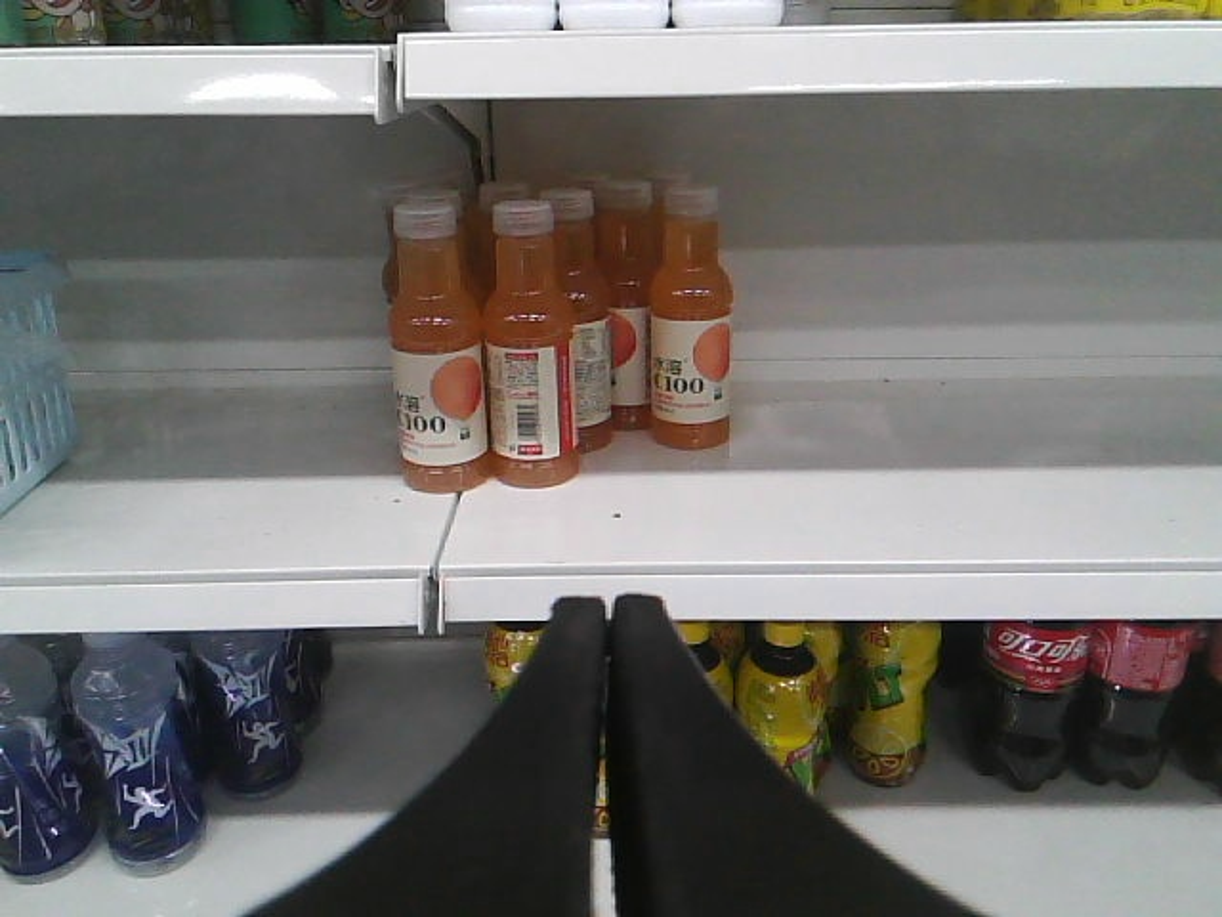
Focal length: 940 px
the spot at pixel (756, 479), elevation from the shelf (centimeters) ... 0.0
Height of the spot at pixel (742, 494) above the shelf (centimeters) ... 0.0
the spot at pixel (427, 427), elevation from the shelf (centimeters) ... 5.0
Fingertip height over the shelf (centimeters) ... 22.9
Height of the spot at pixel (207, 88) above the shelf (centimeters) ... 27.7
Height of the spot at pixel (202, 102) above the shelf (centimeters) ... 27.1
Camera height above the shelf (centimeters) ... 30.4
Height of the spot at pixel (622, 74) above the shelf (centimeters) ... 28.2
